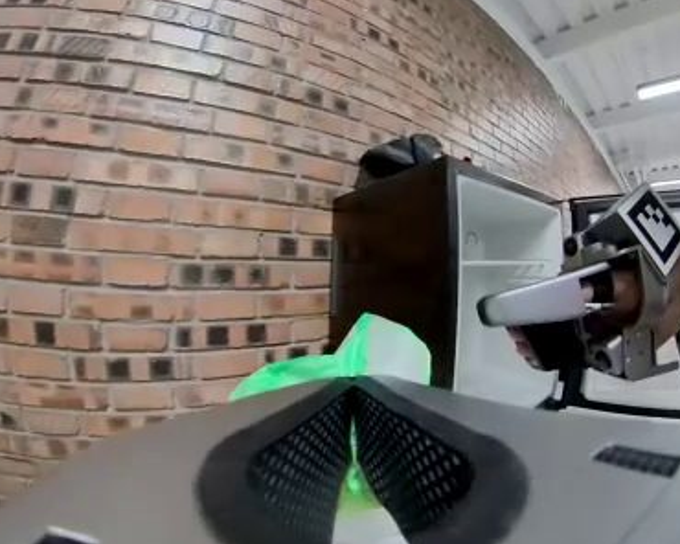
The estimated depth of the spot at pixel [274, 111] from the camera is 560 millimetres.
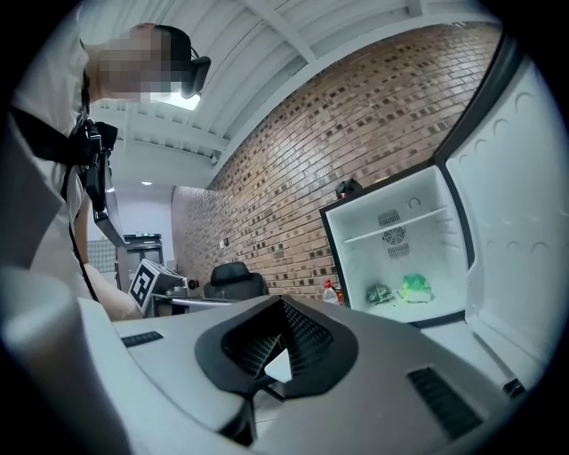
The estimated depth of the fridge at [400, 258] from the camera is 424 millimetres.
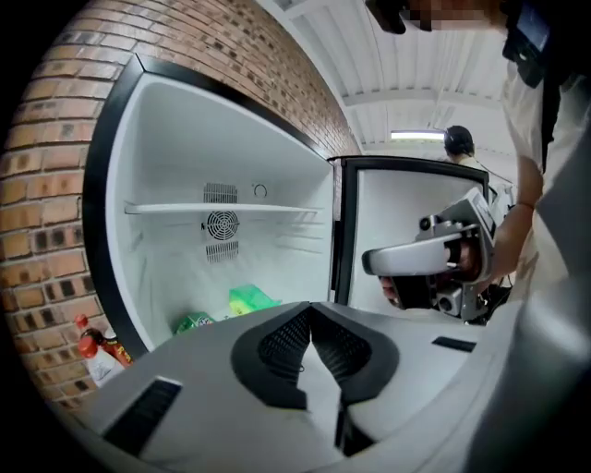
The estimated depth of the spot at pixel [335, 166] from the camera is 325 millimetres.
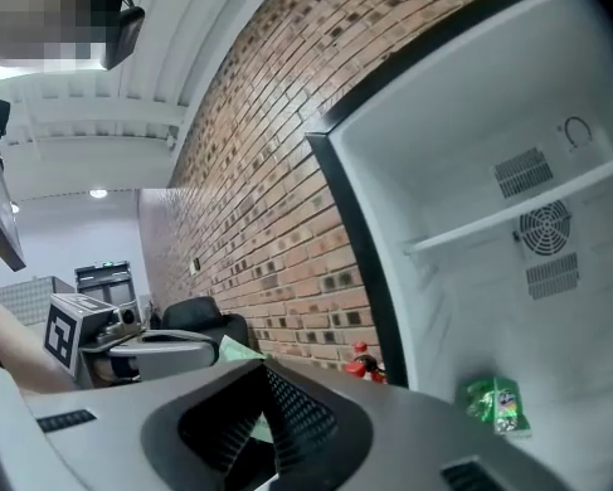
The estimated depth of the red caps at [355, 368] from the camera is 276 millimetres.
